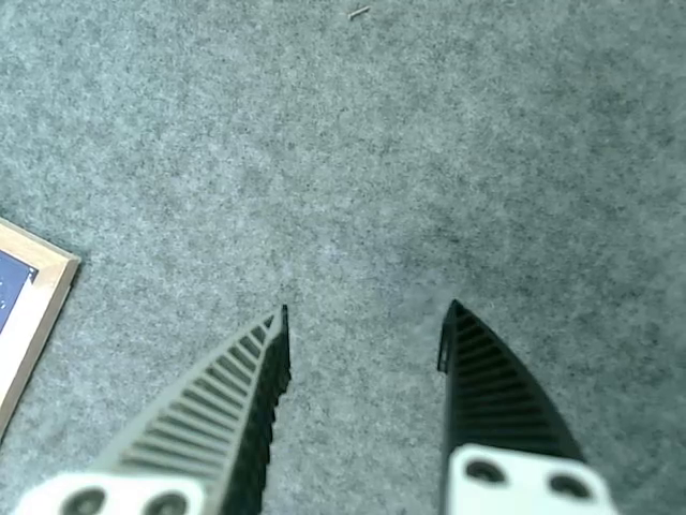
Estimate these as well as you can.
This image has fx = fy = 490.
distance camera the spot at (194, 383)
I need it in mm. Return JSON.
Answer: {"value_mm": 100}
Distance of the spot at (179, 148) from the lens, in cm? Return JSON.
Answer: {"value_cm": 18.9}
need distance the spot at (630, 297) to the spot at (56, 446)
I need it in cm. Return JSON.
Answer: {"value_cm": 22.7}
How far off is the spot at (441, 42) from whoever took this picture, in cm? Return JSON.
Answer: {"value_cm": 18.2}
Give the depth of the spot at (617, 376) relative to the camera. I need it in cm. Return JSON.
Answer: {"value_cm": 18.0}
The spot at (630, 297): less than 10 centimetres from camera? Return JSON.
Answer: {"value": false}
